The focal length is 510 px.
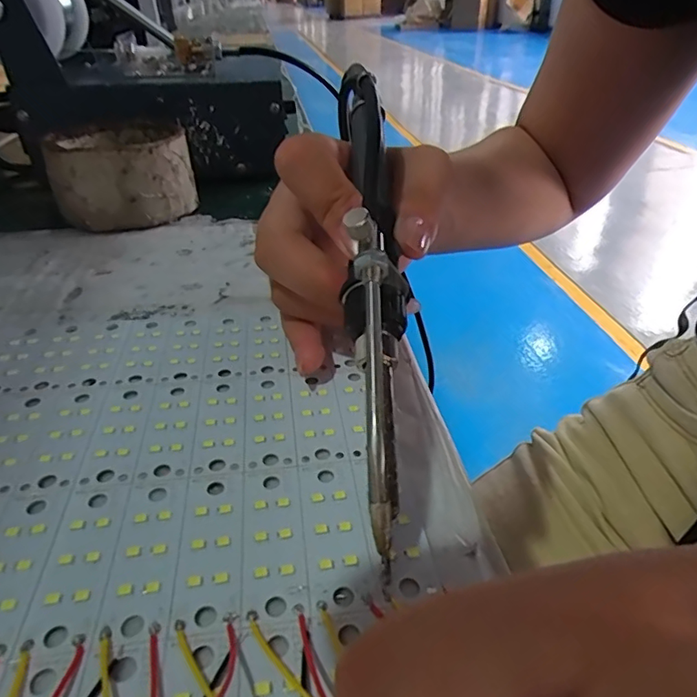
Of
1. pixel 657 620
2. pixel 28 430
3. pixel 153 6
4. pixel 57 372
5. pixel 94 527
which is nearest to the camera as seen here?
pixel 657 620

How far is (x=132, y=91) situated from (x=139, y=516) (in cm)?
31.8

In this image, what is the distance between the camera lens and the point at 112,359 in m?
0.20

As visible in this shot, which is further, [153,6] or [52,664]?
[153,6]

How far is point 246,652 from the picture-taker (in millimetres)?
111

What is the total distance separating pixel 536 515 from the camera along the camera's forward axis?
0.32m

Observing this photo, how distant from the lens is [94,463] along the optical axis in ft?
0.50

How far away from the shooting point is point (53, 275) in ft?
0.83

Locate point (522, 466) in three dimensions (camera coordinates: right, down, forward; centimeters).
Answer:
(12.7, 8.6, 36.9)

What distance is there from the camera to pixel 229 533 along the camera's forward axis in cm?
13.5

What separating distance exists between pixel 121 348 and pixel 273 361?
62 mm

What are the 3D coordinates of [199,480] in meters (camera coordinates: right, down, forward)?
(-0.044, 0.039, 0.150)

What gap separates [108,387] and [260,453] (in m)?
0.07

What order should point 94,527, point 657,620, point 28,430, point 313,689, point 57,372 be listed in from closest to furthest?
point 657,620 → point 313,689 → point 94,527 → point 28,430 → point 57,372

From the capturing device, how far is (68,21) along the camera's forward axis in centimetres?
40.2

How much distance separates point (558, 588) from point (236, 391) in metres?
0.13

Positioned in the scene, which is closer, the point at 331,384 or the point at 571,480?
the point at 331,384

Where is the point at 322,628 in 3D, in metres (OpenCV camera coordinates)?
(-0.006, 0.064, 0.115)

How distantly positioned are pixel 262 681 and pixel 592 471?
28.7 centimetres

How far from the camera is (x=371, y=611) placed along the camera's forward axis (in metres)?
0.12

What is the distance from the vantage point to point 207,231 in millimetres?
305

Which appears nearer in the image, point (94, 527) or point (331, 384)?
point (94, 527)

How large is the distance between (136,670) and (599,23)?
14.28 inches
